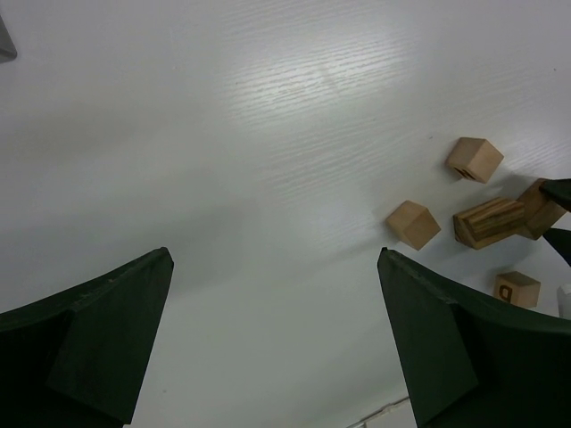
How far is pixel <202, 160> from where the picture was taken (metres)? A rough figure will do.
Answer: About 0.27 m
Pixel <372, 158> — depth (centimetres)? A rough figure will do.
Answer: About 31 cm
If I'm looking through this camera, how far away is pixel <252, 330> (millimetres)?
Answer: About 320 mm
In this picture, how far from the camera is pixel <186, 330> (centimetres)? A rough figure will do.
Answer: About 30 cm
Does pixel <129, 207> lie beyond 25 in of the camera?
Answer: No
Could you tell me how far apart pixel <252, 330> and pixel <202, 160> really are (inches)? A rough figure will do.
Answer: About 6 in
